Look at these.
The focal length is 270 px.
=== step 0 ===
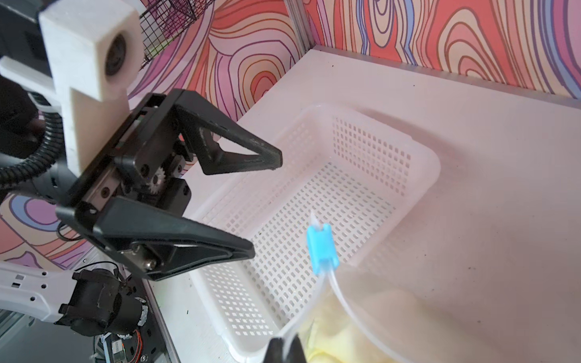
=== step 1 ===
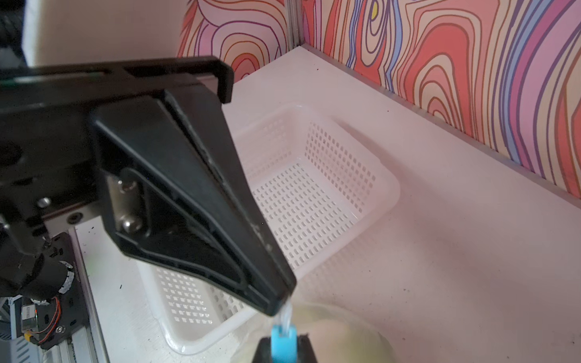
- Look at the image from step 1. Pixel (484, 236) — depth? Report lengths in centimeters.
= 42.5
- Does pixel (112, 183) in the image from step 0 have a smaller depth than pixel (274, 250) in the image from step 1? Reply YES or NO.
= NO
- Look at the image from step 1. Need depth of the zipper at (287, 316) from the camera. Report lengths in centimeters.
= 8.8
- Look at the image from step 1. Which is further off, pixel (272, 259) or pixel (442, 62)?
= pixel (442, 62)
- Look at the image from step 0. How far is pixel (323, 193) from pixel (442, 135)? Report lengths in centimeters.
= 23.3
